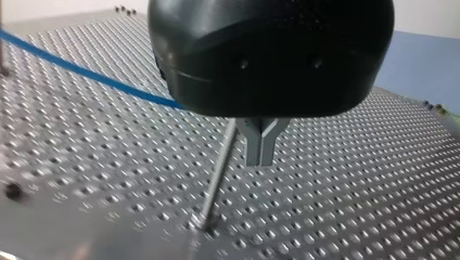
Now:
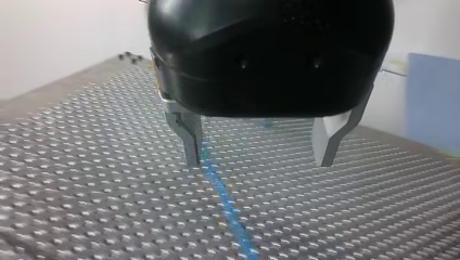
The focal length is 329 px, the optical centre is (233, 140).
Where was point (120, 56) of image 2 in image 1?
[117, 9]
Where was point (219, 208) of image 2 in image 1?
hidden
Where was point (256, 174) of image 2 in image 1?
hidden
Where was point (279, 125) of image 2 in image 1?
hidden
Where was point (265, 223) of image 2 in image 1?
hidden
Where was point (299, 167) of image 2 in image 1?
hidden
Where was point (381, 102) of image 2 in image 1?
hidden
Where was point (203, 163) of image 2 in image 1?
hidden
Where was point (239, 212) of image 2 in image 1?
hidden
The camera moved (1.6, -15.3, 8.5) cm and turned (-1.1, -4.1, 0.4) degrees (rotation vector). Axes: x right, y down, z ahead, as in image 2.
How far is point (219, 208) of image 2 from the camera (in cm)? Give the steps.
Same point in image 1: hidden, so can't triangulate
Estimated depth ≈ 38.5 cm
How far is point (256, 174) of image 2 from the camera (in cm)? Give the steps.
Same point in image 1: hidden, so can't triangulate
Estimated depth ≈ 46.0 cm
